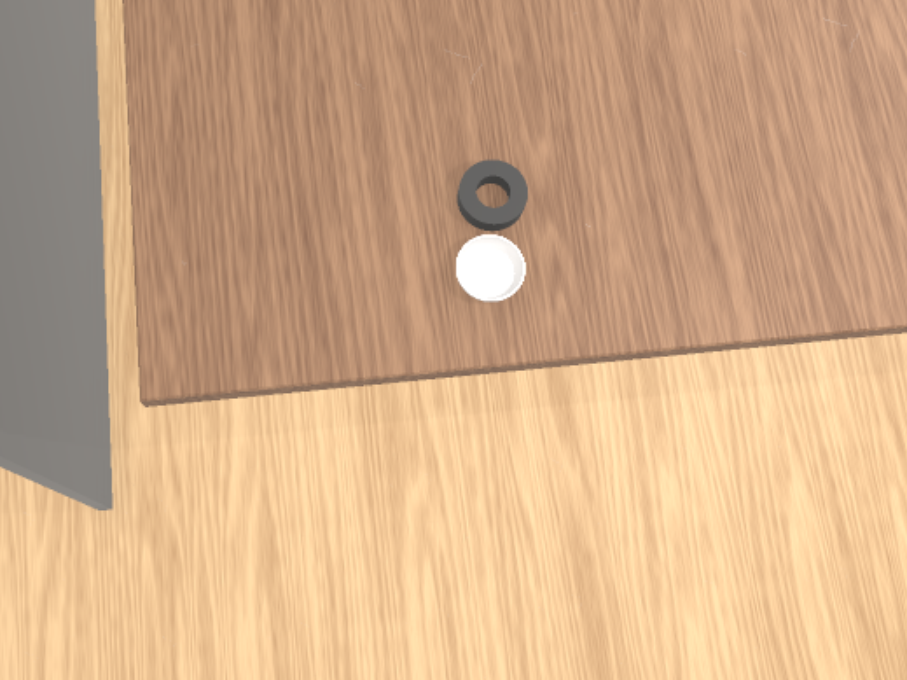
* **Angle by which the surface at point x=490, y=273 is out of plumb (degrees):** 90°
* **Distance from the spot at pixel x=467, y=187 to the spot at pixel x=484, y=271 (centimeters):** 8.0 centimeters
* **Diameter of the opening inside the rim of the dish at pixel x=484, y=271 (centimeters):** 6.0 centimeters
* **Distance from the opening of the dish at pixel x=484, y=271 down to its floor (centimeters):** 1.4 centimeters
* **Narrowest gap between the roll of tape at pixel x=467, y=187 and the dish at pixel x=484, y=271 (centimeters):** 0.9 centimeters
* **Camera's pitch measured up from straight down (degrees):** 15°
